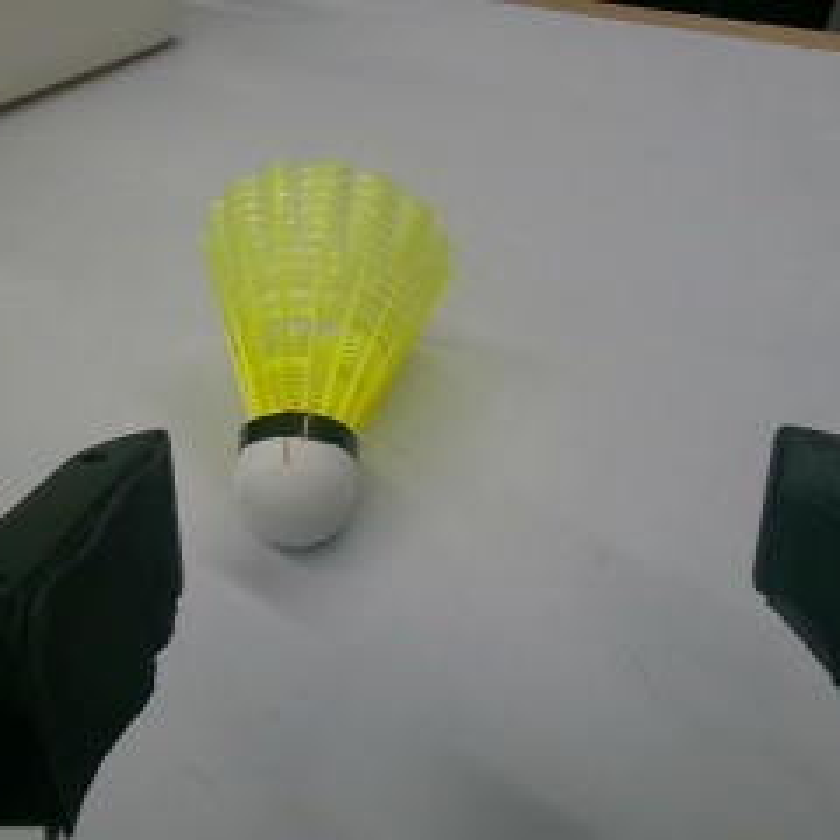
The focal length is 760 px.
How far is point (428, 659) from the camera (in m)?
0.15
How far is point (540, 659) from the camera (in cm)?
14.8
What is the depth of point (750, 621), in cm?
15.2
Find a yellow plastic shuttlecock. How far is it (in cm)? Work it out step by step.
Position in the image: (320, 243)
Edges: (313, 161), (356, 477)
Apparent size = sqrt((356 - 313)^2 + (477 - 161)^2) = 319 px
True size ≈ 7.3 cm
Depth = focal length * true size / apparent size = 760 * 7.3 / 319 = 17.4 cm
